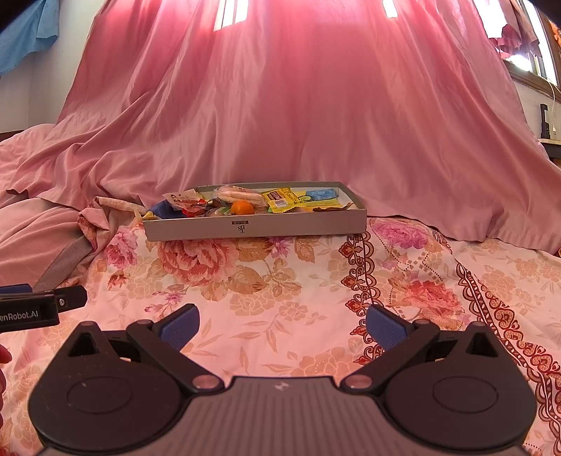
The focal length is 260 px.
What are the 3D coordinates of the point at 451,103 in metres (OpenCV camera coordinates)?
(0.386, -0.320, 0.436)

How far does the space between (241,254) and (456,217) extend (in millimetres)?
465

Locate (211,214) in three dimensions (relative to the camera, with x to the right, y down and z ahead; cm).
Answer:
(-11.1, -4.5, 39.4)

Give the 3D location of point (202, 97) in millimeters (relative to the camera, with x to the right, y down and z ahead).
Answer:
(-224, -405, 616)

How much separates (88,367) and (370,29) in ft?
2.641

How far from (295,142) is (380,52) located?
357mm

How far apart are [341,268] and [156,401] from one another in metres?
0.338

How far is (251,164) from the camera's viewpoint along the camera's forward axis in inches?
22.80

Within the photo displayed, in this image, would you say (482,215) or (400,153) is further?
(400,153)

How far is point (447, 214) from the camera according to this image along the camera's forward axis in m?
0.502

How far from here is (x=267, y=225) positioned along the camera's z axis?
357 mm

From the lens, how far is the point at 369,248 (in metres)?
0.356

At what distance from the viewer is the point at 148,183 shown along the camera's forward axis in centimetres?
54.9

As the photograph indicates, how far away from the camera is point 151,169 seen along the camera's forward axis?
0.598 m

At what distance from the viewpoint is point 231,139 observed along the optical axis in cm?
56.7

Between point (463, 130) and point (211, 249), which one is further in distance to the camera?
point (463, 130)

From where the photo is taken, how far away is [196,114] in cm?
62.4

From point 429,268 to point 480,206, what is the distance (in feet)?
1.048

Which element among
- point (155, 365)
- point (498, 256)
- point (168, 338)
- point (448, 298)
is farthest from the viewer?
point (498, 256)

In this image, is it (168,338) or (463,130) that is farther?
(463,130)

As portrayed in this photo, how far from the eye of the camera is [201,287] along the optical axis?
0.361 metres

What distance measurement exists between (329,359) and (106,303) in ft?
1.053

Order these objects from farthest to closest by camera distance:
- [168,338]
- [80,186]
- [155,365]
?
1. [80,186]
2. [168,338]
3. [155,365]
